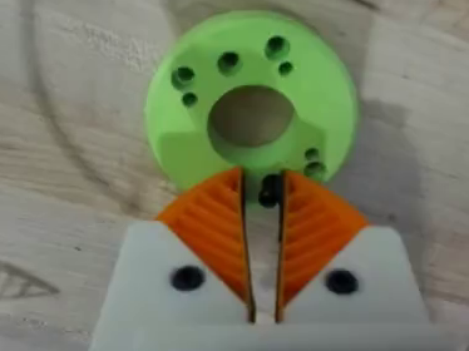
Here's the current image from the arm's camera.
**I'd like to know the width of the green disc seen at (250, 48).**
8.5cm

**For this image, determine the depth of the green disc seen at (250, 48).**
17.3cm

